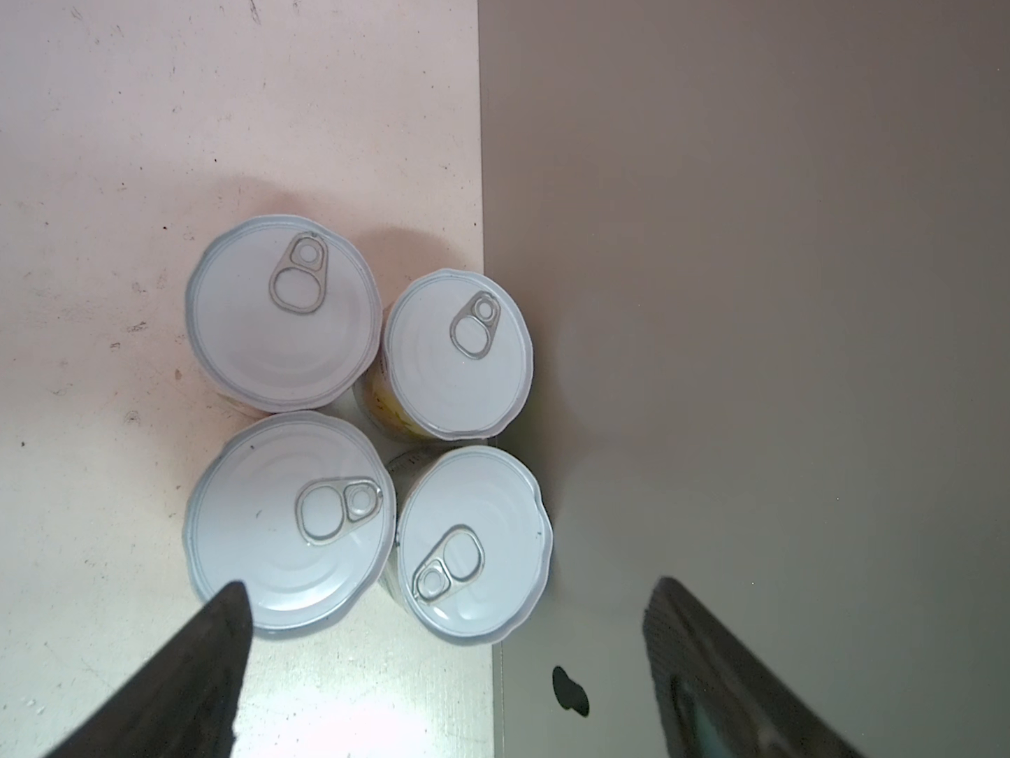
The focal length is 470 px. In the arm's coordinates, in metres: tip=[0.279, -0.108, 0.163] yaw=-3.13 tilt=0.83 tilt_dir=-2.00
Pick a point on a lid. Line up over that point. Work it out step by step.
Lid: at (282, 291)
Where the gripper would land: (338, 553)
Gap right in the picture ≈ -0.028 m
Gap up in the picture ≈ 0.093 m
Picture right, in the arm's axes = (cos(yaw), sin(yaw)) = (cos(-3.13), sin(-3.13)) = (-1.000, -0.012)
Picture up, in the arm's axes = (-sin(yaw), cos(yaw)) = (0.012, -1.000)
Move = gap right × picture right + gap up × picture up = -0.028 × (-1.000, -0.012) + 0.093 × (0.012, -1.000) = (0.029, -0.093) m
Goal = tip + move = (0.279, -0.108) + (0.029, -0.093) = (0.308, -0.201) m
Length of the move = √(0.029² + (-0.093)²) = 0.097 m
Already lined up (within 0.02 m)? 0.097 ≥ 0.02, so no
